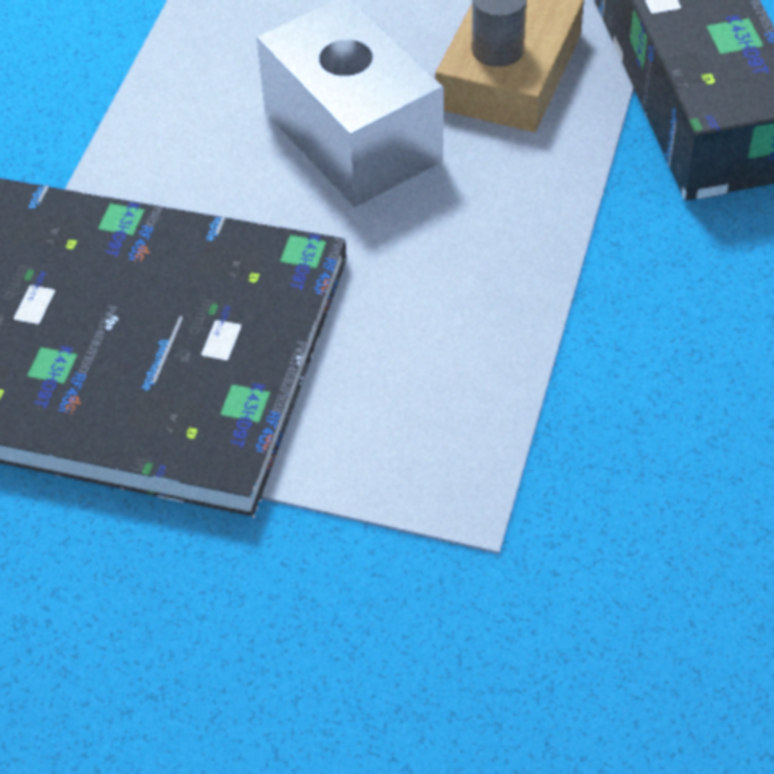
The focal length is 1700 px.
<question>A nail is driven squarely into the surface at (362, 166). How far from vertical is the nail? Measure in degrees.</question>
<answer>90°.</answer>
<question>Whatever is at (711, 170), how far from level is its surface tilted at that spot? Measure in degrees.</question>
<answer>90°.</answer>
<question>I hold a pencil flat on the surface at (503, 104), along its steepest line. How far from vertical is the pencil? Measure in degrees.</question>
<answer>0°.</answer>
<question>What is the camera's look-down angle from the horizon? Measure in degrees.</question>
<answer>53°.</answer>
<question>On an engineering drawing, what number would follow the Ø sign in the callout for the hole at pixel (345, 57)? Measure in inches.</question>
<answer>1 inch.</answer>
